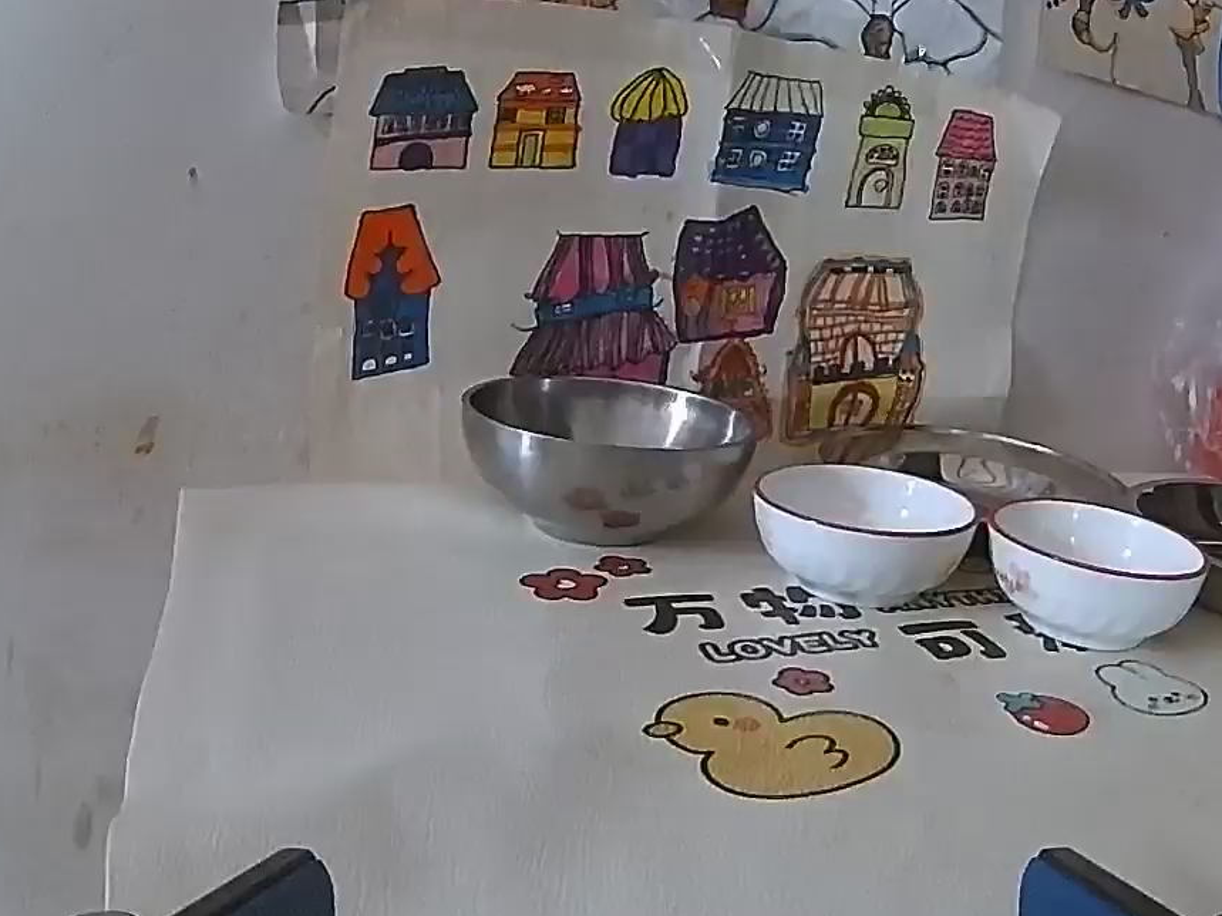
Is the steel bowl at <605, 461> small enough across to fit a 0.3 m opening?
Yes

Given the red-rimmed white bowl at <1094, 576> and the steel bowl at <605, 461>, return the one farther from the camera.
The steel bowl

